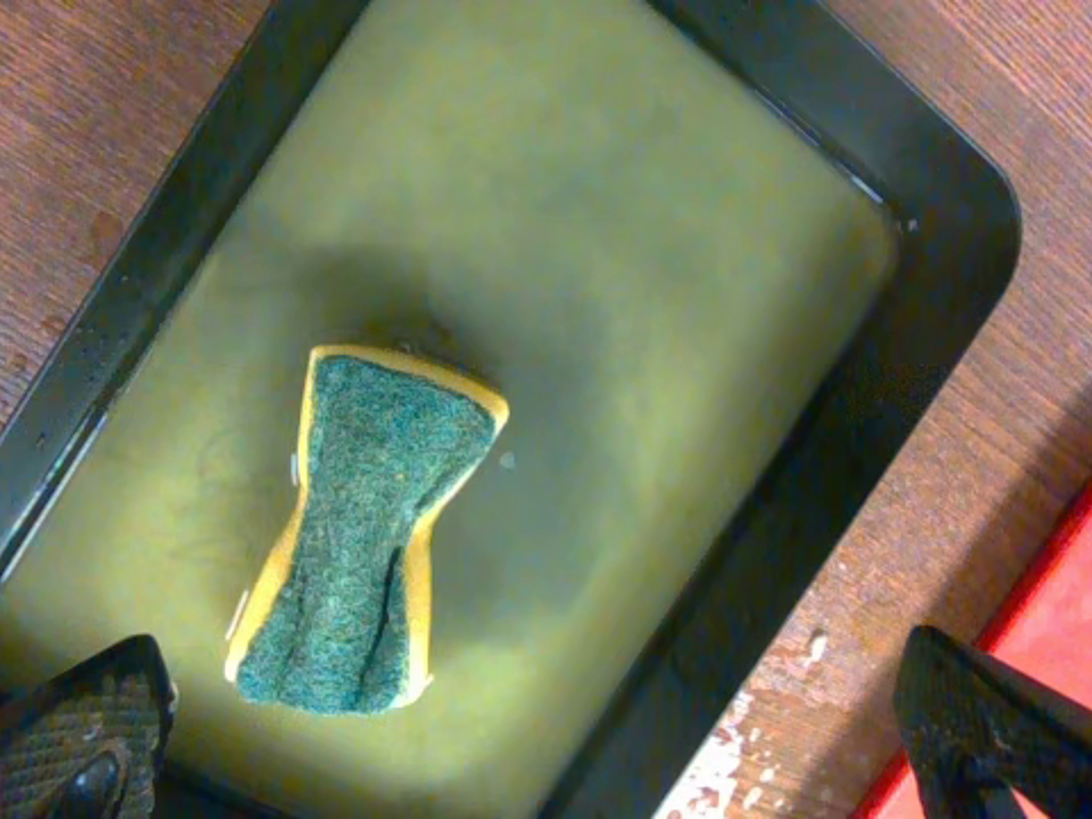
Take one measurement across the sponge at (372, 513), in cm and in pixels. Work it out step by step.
Physical size ~ 9.5 cm
Endpoints: (316, 713), (416, 359)
Size in the image = sqrt((416 - 316)**2 + (713 - 359)**2) = 368 px
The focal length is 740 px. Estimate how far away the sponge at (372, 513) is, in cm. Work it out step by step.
Distance = focal length * physical size / size in the image = 740 * 9.5 / 368 = 19.1 cm
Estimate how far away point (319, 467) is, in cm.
18.2
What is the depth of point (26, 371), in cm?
19.1
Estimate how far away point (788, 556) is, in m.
0.211
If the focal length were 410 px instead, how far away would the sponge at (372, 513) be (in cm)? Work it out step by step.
Distance = focal length * physical size / size in the image = 410 * 9.5 / 368 = 10.6 cm
